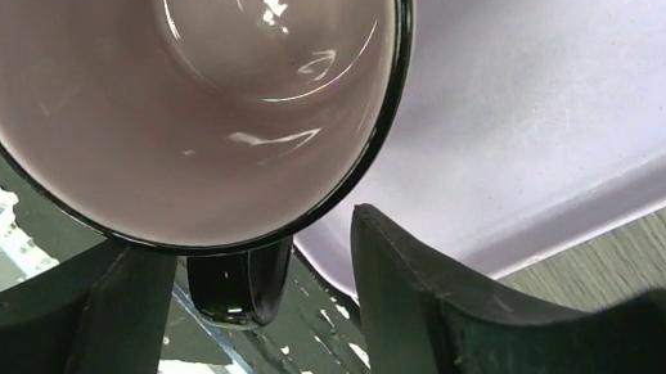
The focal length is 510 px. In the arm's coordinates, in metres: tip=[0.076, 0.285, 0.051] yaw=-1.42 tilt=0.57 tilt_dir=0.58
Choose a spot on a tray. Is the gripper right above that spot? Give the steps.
Tray: pixel (539, 135)
Where the gripper would land: (263, 214)
Error right in the picture ~ 0.080 m
Error up in the picture ~ 0.018 m
Picture right, in the arm's axes = (cos(yaw), sin(yaw)) = (cos(-1.42), sin(-1.42)) = (0.150, -0.989)
Picture up, in the arm's axes = (-sin(yaw), cos(yaw)) = (0.989, 0.150)
Move = error right * picture right + error up * picture up = 0.080 * (0.150, -0.989) + 0.018 * (0.989, 0.150) = (0.030, -0.076) m
New position = tip + move = (0.076, 0.285) + (0.030, -0.076) = (0.106, 0.209) m
Length of the move = sqrt(0.030**2 + (-0.076)**2) = 0.082 m
Lined up (within 0.02 m)? 0.082 >= 0.02, so no
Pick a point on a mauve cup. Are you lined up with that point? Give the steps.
Mauve cup: pixel (176, 18)
Where the gripper would land: (263, 214)
Error right in the picture ~ -0.039 m
Error up in the picture ~ 0.052 m
Picture right, in the arm's axes = (cos(yaw), sin(yaw)) = (cos(-1.42), sin(-1.42)) = (0.150, -0.989)
Picture up, in the arm's axes = (-sin(yaw), cos(yaw)) = (0.989, 0.150)
Move = error right * picture right + error up * picture up = -0.039 * (0.150, -0.989) + 0.052 * (0.989, 0.150) = (0.046, 0.046) m
New position = tip + move = (0.076, 0.285) + (0.046, 0.046) = (0.122, 0.331) m
Length of the move = sqrt(0.046**2 + 0.046**2) = 0.065 m
Lined up (within 0.02 m)? 0.065 >= 0.02, so no
